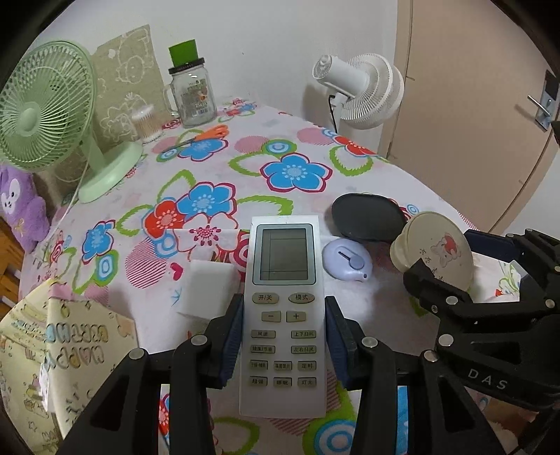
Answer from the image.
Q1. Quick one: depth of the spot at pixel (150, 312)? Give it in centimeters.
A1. 16.1 centimeters

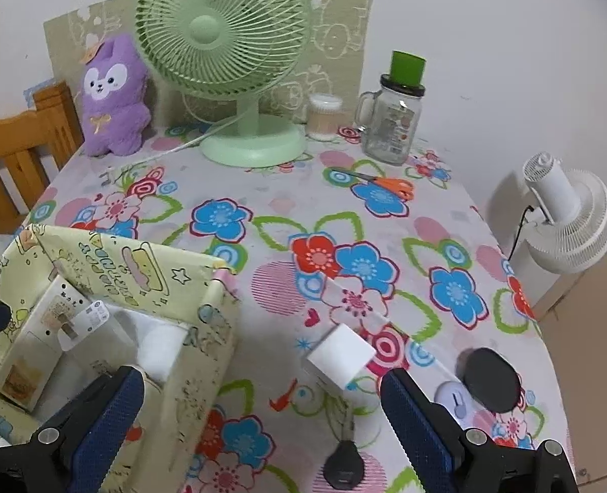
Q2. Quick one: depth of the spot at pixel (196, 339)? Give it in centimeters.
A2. 14.9 centimeters

